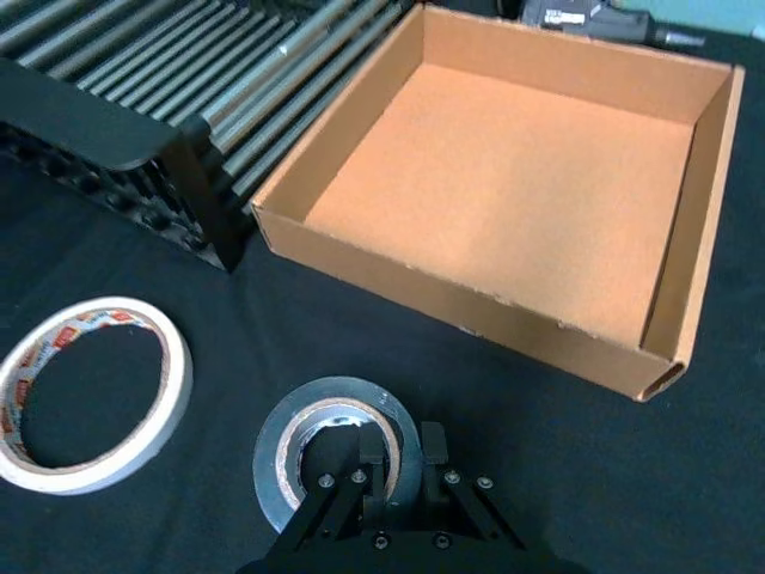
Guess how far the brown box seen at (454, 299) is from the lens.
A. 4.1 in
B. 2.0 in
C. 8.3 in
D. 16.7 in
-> C
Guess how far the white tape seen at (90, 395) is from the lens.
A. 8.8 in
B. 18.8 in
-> A
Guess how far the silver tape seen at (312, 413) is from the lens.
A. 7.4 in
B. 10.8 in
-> A
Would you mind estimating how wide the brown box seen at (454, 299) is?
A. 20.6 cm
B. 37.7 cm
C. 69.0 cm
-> A
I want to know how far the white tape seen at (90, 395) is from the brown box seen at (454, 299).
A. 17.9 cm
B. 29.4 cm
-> A
